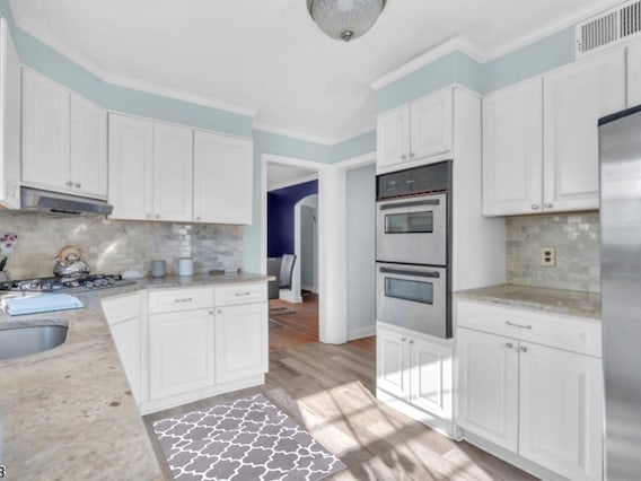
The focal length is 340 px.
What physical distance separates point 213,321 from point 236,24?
2.06 m

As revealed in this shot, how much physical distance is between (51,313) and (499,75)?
288 cm

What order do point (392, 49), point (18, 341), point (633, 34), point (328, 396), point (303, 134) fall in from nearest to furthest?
point (18, 341) → point (633, 34) → point (392, 49) → point (328, 396) → point (303, 134)

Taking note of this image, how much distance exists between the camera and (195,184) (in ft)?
9.48

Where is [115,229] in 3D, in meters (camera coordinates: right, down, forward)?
(-1.72, -0.09, 2.80)

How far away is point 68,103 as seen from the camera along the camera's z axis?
2.18 metres

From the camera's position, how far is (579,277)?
86.2 inches

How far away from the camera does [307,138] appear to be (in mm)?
3987

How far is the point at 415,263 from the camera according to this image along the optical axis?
2.38 m

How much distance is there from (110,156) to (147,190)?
35 centimetres

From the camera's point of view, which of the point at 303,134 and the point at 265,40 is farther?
the point at 303,134

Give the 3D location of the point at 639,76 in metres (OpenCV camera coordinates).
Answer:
(1.59, -0.82, 1.79)

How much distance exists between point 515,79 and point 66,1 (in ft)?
8.76

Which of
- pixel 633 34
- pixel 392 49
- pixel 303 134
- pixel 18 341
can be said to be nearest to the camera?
pixel 18 341

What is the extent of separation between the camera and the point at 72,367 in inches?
32.3

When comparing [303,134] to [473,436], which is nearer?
[473,436]

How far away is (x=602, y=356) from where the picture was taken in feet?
4.95

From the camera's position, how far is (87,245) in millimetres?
2654

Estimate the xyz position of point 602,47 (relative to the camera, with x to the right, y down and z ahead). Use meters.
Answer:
(1.51, -1.04, 1.91)

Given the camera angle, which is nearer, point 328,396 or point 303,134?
point 328,396

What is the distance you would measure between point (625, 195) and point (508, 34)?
1.37 metres

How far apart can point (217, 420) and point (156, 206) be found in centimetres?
169

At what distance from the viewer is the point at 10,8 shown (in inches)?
68.3
